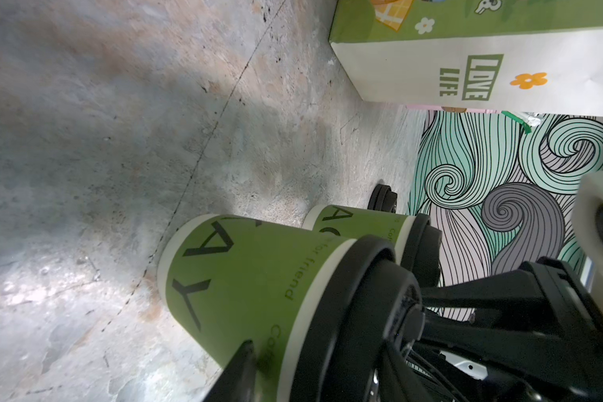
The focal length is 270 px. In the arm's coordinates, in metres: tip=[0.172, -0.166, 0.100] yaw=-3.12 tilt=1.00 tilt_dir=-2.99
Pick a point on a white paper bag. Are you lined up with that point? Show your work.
White paper bag: pixel (554, 71)
Going straight down, the gripper lands at: (194, 287)
Error right in the image ≈ 0.226 m
Error up in the image ≈ 0.097 m
Image right, in the arm's axes = (cos(yaw), sin(yaw)) = (cos(-3.12), sin(-3.12)) = (-1.000, -0.022)
Image up, in the arm's axes = (-sin(yaw), cos(yaw)) = (0.022, -1.000)
Move = error right × image right + error up × image up = 0.226 × (-1.000, -0.022) + 0.097 × (0.022, -1.000) = (-0.224, -0.102) m
Target = tip + move = (0.172, -0.166) + (-0.224, -0.102) = (-0.052, -0.268) m
Distance to move = √((-0.224)² + (-0.102)²) = 0.246 m
Lined up (within 0.02 m)? 0.246 ≥ 0.02, so no
